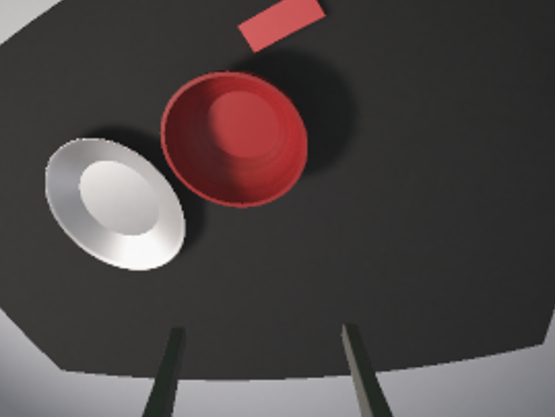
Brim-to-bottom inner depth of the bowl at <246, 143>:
4.3 cm
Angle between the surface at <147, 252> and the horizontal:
29 deg
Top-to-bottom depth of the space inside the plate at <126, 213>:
2.2 cm
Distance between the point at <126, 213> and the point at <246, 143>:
19.1 cm
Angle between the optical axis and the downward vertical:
37 deg
